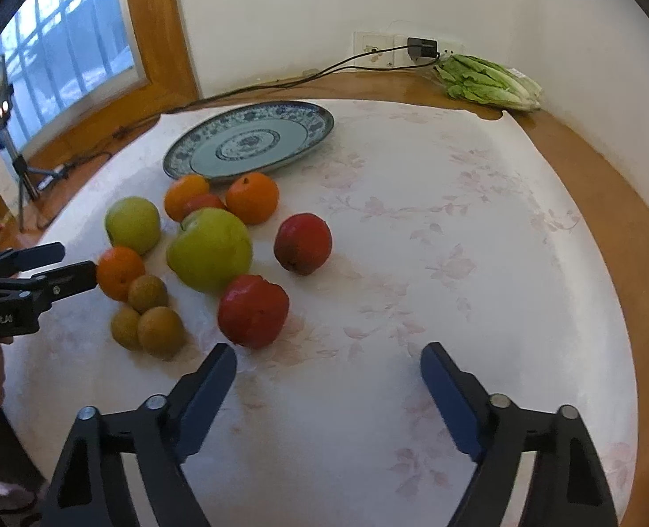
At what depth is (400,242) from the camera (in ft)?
0.538

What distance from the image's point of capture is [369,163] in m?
0.221

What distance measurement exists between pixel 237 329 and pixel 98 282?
113mm

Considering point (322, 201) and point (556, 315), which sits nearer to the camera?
point (556, 315)

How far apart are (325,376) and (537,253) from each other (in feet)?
0.533

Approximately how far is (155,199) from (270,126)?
14.7cm

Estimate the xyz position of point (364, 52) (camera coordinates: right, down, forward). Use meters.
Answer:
(0.080, -0.441, 0.438)

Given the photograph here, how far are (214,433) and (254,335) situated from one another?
5.4 cm

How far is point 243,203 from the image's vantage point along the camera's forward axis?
0.549 feet

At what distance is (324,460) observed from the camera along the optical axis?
9.5cm

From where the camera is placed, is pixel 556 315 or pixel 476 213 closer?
pixel 556 315

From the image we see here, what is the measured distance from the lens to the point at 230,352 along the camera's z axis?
0.345ft

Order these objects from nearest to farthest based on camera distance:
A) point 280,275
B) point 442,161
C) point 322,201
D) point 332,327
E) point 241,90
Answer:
point 332,327 < point 280,275 < point 322,201 < point 442,161 < point 241,90

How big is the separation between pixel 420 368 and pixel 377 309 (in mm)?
39

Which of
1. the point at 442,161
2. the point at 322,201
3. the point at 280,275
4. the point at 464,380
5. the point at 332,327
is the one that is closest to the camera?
the point at 464,380

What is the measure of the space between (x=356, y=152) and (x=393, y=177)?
5.0 cm

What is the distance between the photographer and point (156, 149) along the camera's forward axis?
297 mm

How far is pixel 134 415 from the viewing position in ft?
0.183

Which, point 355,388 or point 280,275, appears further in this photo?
point 280,275

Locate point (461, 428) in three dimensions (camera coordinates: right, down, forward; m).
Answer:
(0.042, 0.051, 0.066)

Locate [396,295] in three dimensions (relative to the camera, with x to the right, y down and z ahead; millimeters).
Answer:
(39, 17, 142)

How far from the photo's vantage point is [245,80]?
45.0cm

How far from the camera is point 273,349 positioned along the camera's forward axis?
12.9 centimetres
